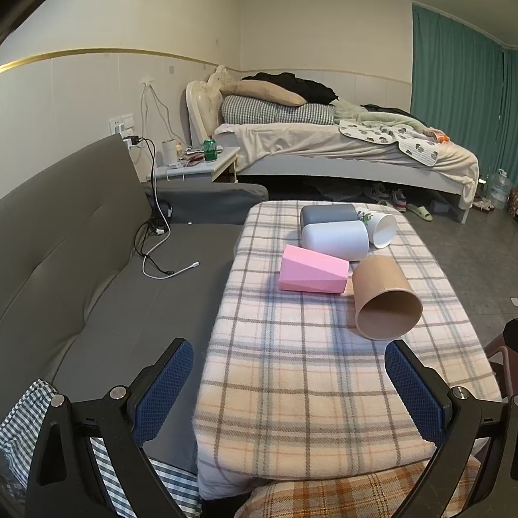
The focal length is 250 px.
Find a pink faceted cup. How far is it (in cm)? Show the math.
Pixel: (311, 270)
Edges: (280, 266), (348, 276)
Size in the image = sqrt((348 - 280)^2 + (276 - 266)^2) = 69 px
Real size ≈ 9.6 cm
Depth = focal length * real size / size in the image = 250 * 9.6 / 69 = 34.8 cm
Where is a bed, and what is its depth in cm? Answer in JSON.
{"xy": [337, 148], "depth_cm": 143.1}
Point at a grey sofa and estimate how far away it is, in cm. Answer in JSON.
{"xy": [78, 279], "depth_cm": 53.4}
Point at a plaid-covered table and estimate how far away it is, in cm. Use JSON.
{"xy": [317, 391], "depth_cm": 25.2}
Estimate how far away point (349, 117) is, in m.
1.735
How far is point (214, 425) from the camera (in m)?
0.216
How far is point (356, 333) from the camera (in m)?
0.313
